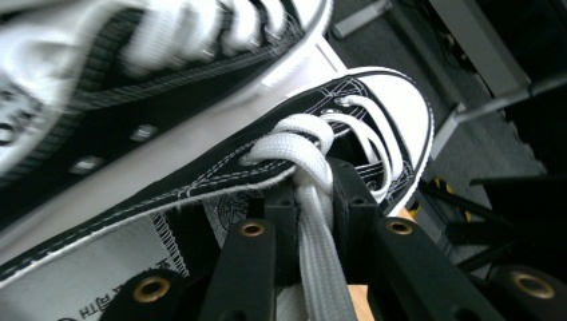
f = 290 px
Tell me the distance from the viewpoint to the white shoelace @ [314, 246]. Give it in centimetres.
The camera is separated from the white shoelace @ [314, 246] by 7.1 centimetres.
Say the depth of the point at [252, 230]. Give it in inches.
The point at [252, 230] has a depth from the camera of 2.8 inches.
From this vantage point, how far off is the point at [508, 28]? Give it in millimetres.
From where the picture was taken, the point at [508, 28] is about 1280 millimetres away.
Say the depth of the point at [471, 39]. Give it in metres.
In camera coordinates, the point at [471, 39] has a depth of 1.414 metres.
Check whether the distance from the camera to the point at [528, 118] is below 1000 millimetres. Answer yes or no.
no
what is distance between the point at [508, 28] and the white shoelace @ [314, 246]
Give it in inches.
The segment joining the point at [508, 28] and the white shoelace @ [314, 246] has a length of 66.0 inches.
